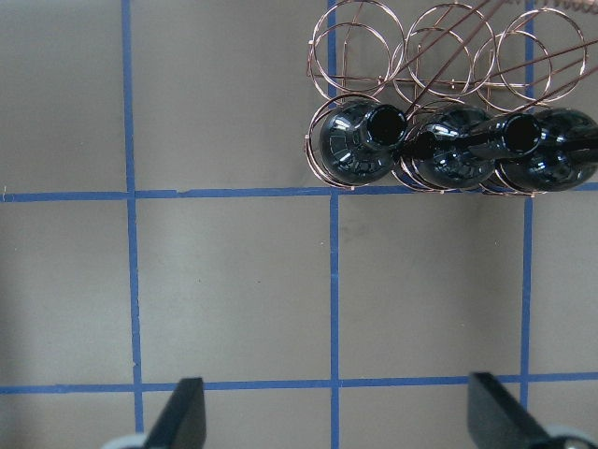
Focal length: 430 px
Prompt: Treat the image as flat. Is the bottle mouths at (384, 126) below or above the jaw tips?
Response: Above.

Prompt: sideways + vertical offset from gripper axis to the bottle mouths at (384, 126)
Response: Right by 3.9cm and up by 10.9cm.

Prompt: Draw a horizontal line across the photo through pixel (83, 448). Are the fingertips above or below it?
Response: Above.

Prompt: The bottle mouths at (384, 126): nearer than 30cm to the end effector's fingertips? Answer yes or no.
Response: Yes.

